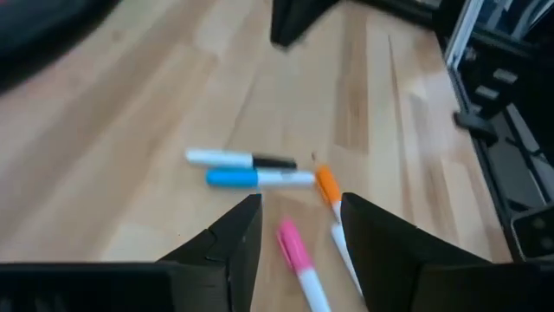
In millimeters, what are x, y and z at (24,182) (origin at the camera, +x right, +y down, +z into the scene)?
(-163, 15, 178)

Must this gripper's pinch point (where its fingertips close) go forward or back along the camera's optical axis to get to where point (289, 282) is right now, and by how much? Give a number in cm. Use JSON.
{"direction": "forward", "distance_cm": 7.7}

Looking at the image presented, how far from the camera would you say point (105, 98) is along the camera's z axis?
9.19 inches

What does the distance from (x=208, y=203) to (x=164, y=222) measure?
32mm

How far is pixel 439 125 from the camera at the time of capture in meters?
0.345

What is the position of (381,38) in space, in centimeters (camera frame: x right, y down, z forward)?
(16.4, -19.2, 44.6)

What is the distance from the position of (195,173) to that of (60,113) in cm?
11.4

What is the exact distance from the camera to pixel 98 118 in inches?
8.67

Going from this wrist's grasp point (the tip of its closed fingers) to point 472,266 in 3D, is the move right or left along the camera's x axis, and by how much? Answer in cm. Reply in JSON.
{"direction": "right", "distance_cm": 2.2}

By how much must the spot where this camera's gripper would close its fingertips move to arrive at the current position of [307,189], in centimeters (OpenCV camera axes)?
(1.4, 0.7, 12.5)

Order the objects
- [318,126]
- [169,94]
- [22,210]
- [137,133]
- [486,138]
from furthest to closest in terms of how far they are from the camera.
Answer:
[486,138] > [318,126] > [169,94] > [137,133] > [22,210]

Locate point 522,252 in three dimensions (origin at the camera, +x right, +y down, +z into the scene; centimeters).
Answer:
(21.4, 8.2, 24.3)

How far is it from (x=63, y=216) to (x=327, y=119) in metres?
0.235

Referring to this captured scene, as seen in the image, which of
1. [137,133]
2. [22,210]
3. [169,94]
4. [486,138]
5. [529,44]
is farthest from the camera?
[529,44]

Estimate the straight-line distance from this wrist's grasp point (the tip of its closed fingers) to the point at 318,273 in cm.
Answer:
10.7

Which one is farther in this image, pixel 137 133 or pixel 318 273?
pixel 137 133

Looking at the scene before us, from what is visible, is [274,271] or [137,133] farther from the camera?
[137,133]

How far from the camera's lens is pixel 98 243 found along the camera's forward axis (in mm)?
169

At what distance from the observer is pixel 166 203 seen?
196 mm

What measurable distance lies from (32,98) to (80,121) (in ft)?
0.136

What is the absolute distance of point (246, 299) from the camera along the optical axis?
0.258 ft

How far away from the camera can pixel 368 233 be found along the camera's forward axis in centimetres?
8.2

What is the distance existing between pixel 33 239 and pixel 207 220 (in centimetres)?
9.9

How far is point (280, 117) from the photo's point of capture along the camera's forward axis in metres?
0.277

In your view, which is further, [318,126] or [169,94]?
[318,126]

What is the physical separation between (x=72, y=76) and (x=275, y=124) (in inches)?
7.12

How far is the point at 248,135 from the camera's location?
25.2 cm
